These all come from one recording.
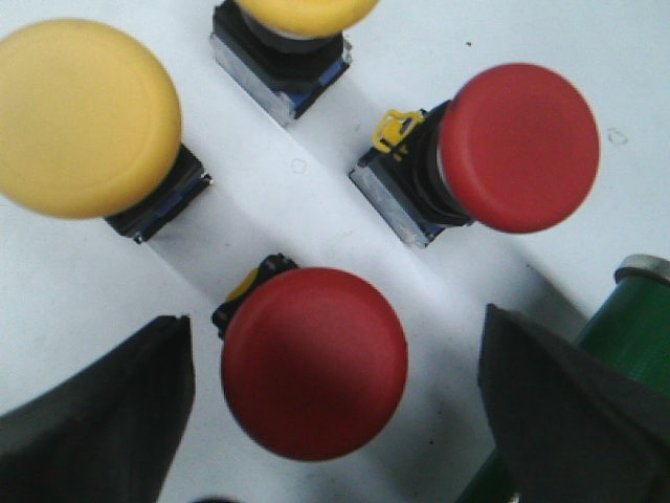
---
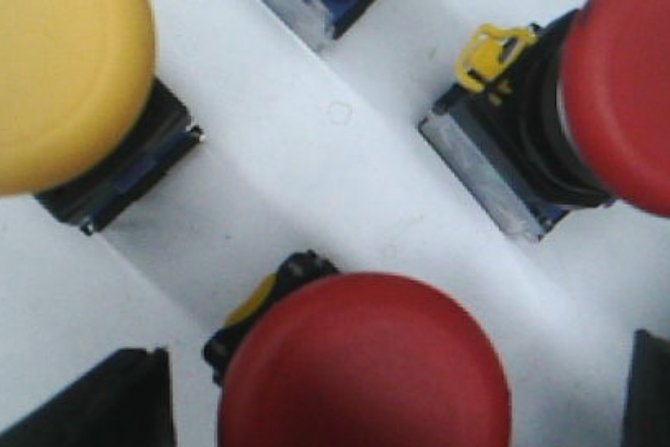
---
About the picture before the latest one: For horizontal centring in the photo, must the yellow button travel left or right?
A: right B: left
A

